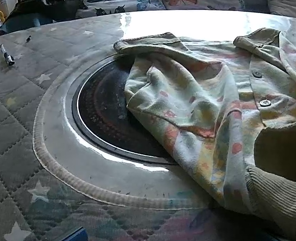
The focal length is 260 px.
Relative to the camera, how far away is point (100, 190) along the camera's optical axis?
0.192m

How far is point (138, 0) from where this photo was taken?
1.646 m

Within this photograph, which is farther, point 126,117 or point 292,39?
point 292,39

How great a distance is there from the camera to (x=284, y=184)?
0.132 metres

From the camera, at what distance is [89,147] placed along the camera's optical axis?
234 millimetres

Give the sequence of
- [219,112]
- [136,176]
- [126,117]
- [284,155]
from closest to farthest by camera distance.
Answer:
[284,155] < [136,176] < [219,112] < [126,117]

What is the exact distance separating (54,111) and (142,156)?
0.125m

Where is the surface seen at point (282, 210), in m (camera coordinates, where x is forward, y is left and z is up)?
(0.123, -0.074, -0.047)

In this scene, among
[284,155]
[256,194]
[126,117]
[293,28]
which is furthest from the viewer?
[293,28]

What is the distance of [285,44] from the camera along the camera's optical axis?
0.334m

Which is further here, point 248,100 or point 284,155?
point 248,100

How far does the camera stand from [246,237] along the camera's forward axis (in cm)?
15.1

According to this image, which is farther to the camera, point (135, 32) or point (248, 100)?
point (135, 32)

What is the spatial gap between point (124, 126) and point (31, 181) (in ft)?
0.334

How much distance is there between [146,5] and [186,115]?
1.589 meters

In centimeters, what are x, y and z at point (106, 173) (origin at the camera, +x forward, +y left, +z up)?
(20.7, 3.4, -4.2)

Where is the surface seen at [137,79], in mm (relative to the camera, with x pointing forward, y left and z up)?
(317, 13, 50)

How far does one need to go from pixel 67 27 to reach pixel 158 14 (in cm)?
19.8

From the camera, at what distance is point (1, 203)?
0.186 meters

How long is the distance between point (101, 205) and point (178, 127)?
9.3 cm

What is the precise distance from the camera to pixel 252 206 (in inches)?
5.72

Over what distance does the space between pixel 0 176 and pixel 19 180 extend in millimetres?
25

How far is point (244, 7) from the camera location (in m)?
1.760
